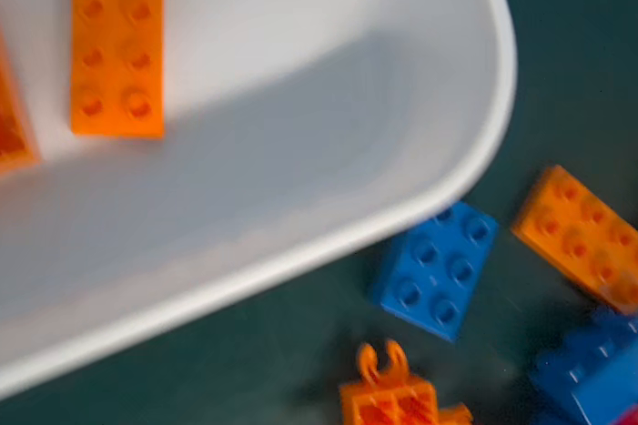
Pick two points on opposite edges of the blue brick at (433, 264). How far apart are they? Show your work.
True span ≈ 4.6 cm
Endpoints: (410, 321), (460, 202)
Span in pixels = √((460 − 410)² + (321 − 202)²) = 129 px
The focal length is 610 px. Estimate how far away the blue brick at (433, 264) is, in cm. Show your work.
Depth = focal length × true span ÷ span in pixels = 610 × 4.6 ÷ 129 = 21.8 cm
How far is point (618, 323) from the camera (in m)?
0.253
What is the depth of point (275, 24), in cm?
23.8
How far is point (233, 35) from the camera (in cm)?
23.4
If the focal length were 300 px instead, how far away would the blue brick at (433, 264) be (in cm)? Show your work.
Depth = focal length × true span ÷ span in pixels = 300 × 4.6 ÷ 129 = 10.7 cm
